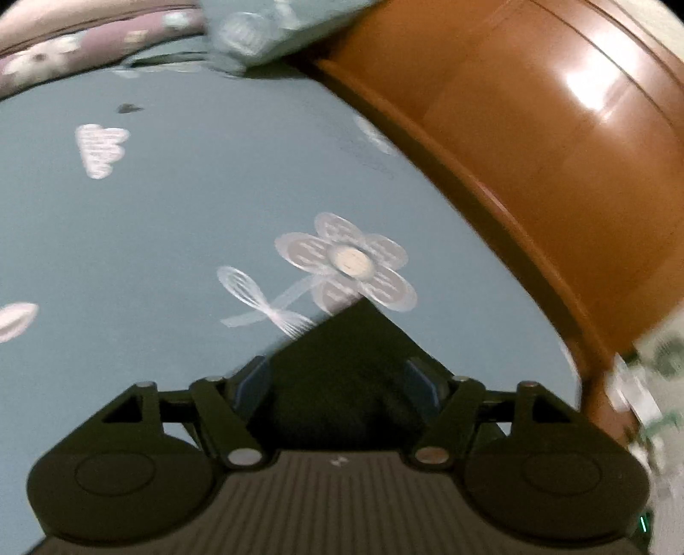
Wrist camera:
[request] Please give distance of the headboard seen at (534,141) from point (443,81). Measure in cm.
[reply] Approx. 21.0 cm
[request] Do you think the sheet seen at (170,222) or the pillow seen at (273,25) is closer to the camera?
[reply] The sheet
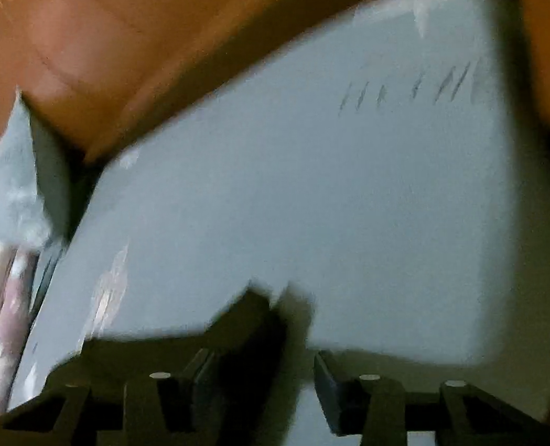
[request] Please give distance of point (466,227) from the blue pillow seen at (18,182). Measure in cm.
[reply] Approx. 95.8 cm
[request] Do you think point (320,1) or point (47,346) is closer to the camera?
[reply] Point (320,1)
